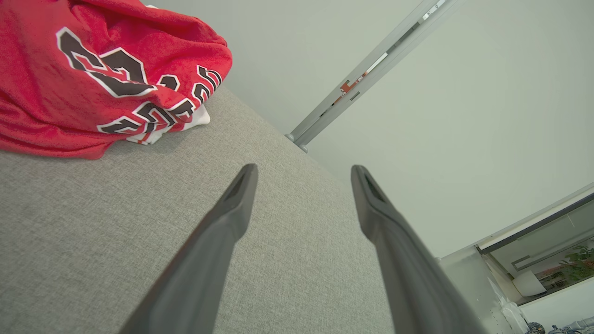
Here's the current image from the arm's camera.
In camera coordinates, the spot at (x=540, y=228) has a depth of 347.3cm.
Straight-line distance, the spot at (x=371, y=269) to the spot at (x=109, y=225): 33.5cm.
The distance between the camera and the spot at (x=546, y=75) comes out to 62.9cm.
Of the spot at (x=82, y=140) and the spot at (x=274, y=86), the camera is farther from the spot at (x=274, y=86).
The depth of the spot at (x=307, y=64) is 66.0cm.
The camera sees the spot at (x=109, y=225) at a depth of 15.8cm.
